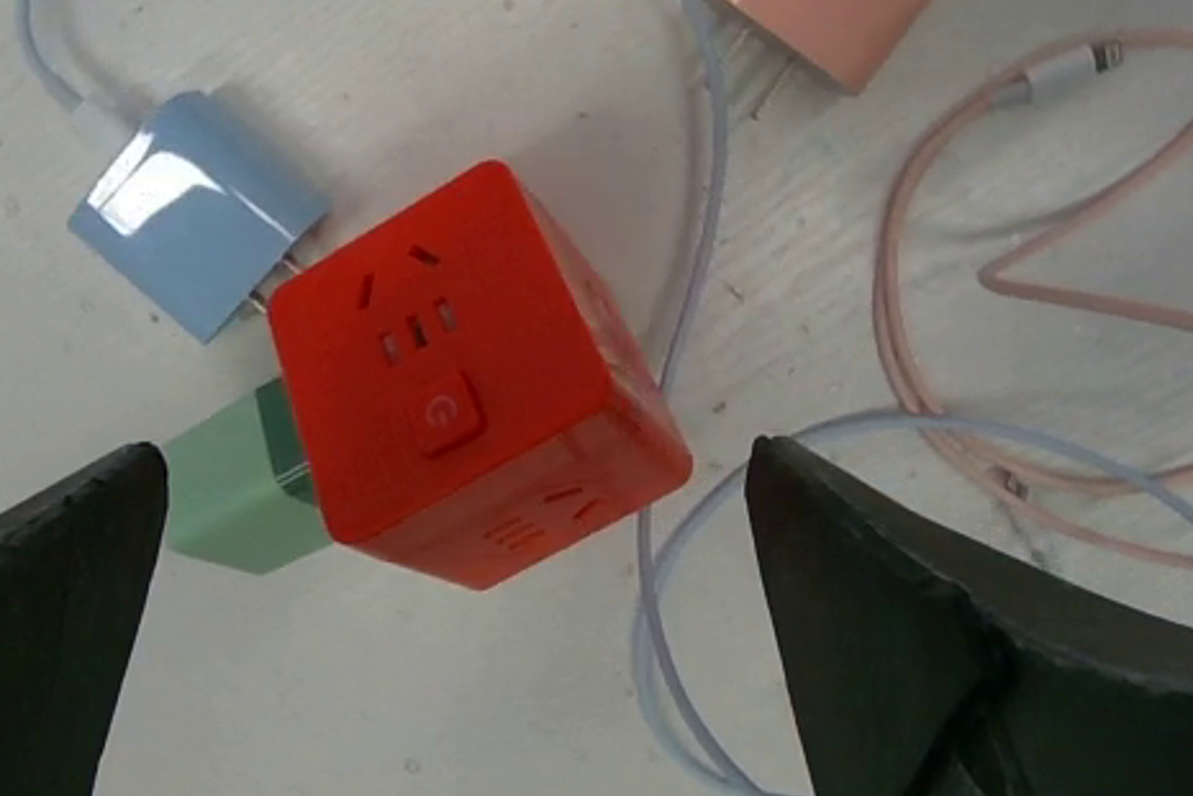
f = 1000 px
Suppose a sheet of paper hides the photo's left half. Would most of the light blue plug at pixel (198, 209) be hidden?
Answer: yes
When swapping the light blue plug at pixel (198, 209) and the red cube socket at pixel (478, 404), which object travels toward the right of the frame: the red cube socket at pixel (478, 404) or the light blue plug at pixel (198, 209)?
Answer: the light blue plug
